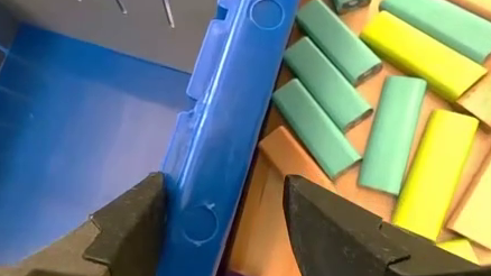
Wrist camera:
What's the horizontal offset of the slotted grey divider near [95, 21] from the tool tip in this view? (Unit: centimeters) Answer in JSON. Positive means right. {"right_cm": -7.9}
How far is the slotted grey divider near [95, 21] from where the picture was taken? (Unit: centimeters) Answer in JSON. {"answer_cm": 24.7}
